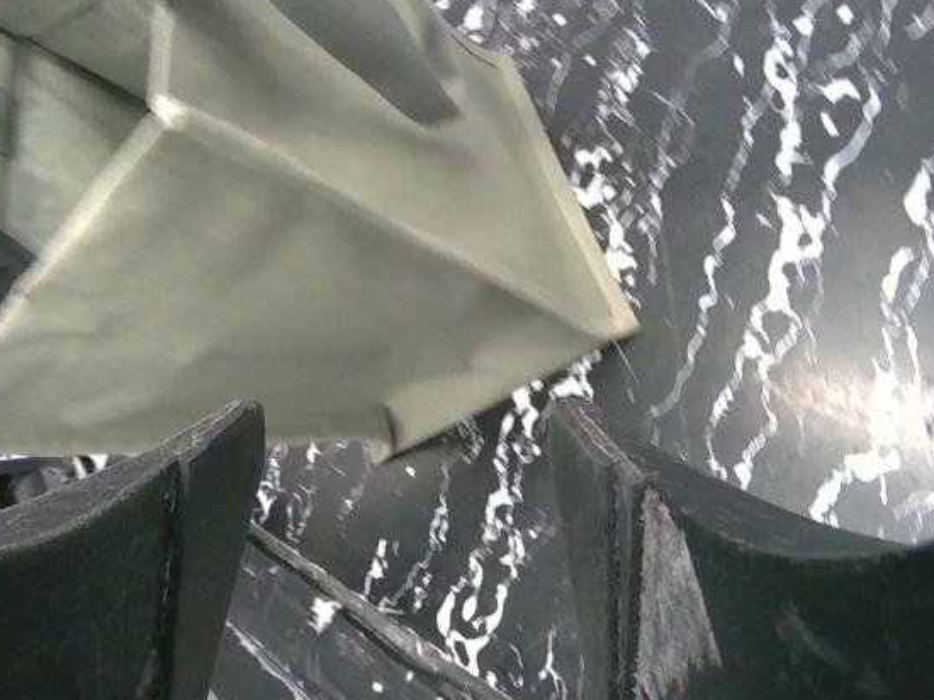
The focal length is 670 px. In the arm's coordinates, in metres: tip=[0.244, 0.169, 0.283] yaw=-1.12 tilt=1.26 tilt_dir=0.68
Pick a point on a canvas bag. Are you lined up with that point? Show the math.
Canvas bag: pixel (331, 230)
Spot straight below the gripper: (704, 486)
Error right in the image ≈ -0.065 m
Error up in the image ≈ 0.078 m
Image right, in the arm's axes = (cos(yaw), sin(yaw)) = (cos(-1.12), sin(-1.12)) = (0.436, -0.900)
Image up, in the arm's axes = (-sin(yaw), cos(yaw)) = (0.900, 0.436)
Move = error right × image right + error up × image up = -0.065 × (0.436, -0.900) + 0.078 × (0.900, 0.436) = (0.042, 0.093) m
New position = tip + move = (0.244, 0.169) + (0.042, 0.093) = (0.286, 0.262) m
Distance to move = √(0.042² + 0.093²) = 0.102 m
Lined up (within 0.02 m)? 0.102 ≥ 0.02, so no
